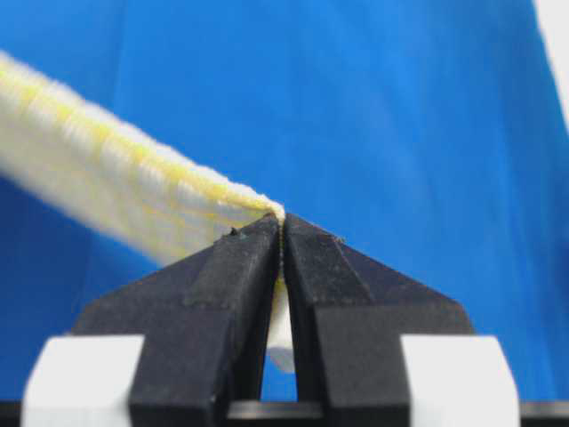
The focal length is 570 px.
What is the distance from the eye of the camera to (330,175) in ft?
1.14

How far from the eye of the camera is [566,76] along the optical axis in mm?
438

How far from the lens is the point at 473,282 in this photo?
346 millimetres

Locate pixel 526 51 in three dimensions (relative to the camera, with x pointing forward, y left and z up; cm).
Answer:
(43.7, -19.6, 12.3)

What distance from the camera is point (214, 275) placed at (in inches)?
4.25

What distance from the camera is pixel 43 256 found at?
0.922ft

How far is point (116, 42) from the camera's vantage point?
0.34 meters

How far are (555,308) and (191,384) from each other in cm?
34.0

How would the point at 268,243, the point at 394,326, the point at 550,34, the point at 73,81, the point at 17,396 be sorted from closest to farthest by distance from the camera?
1. the point at 394,326
2. the point at 268,243
3. the point at 17,396
4. the point at 73,81
5. the point at 550,34

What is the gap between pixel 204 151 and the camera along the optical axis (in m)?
0.33

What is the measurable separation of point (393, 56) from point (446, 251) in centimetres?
14.5

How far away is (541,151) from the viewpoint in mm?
402

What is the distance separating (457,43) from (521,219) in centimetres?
14.1

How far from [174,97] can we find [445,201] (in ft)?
0.60

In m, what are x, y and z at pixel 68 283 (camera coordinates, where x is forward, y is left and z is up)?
(0.279, 0.102, -0.036)

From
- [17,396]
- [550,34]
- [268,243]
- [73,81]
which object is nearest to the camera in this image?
[268,243]

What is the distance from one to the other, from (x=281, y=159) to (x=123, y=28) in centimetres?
12.7

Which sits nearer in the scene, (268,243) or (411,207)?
(268,243)

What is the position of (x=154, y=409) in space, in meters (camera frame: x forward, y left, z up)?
(0.070, 0.015, -0.025)

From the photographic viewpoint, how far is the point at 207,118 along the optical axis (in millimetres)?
337

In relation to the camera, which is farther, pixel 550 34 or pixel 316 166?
pixel 550 34

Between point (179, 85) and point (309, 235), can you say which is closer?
point (309, 235)

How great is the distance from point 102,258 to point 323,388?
230 millimetres
